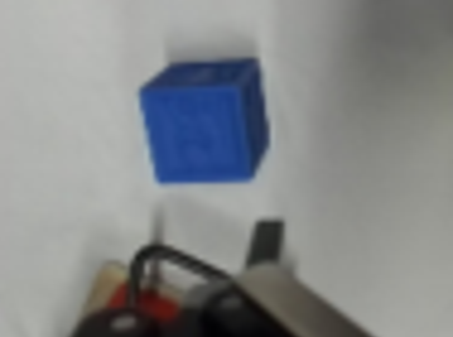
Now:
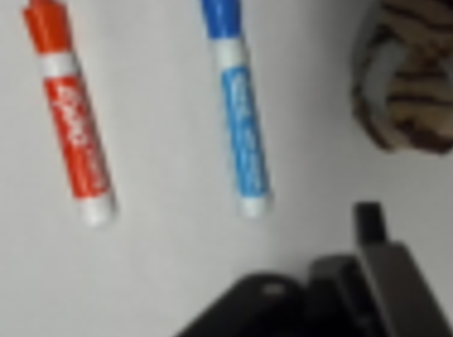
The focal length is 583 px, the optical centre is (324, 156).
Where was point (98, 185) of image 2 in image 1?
out of view
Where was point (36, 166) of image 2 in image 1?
out of view
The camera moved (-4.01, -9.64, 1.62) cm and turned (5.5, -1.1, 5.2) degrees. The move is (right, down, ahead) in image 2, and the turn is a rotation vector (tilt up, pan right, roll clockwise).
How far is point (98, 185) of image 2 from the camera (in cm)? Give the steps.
Same point in image 1: out of view, so can't triangulate
Estimated depth ≈ 31.7 cm
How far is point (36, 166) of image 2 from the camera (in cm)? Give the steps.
Same point in image 1: out of view, so can't triangulate
Estimated depth ≈ 32.7 cm
